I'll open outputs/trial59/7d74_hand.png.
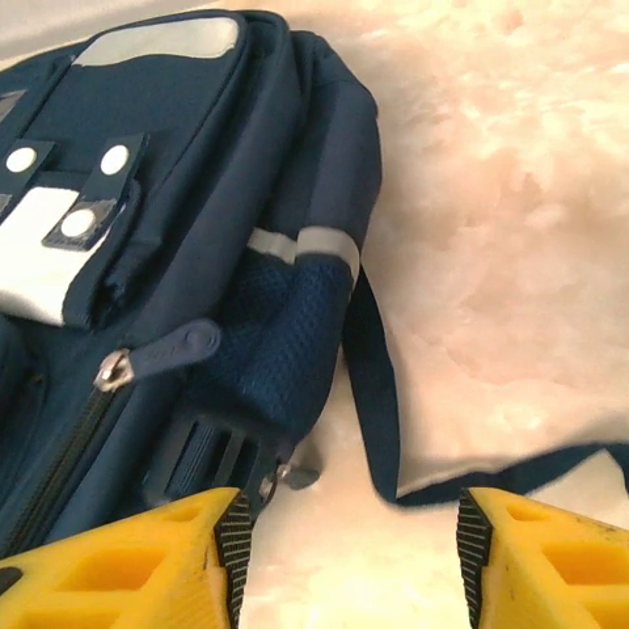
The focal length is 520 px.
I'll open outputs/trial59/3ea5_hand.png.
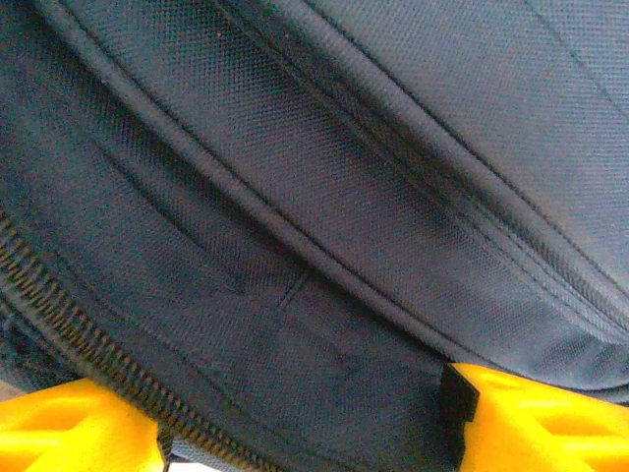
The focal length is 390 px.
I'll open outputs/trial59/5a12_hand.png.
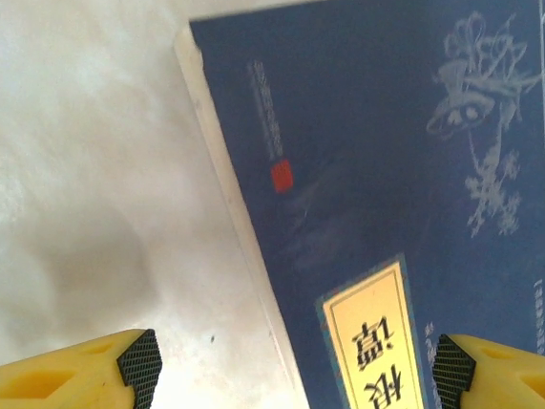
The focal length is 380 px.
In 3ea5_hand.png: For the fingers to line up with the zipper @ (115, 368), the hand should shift 1.4 in left.
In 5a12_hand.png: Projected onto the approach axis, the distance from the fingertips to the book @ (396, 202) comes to 1.5 in.
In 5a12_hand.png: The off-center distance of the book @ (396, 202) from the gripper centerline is 1.2 in right.
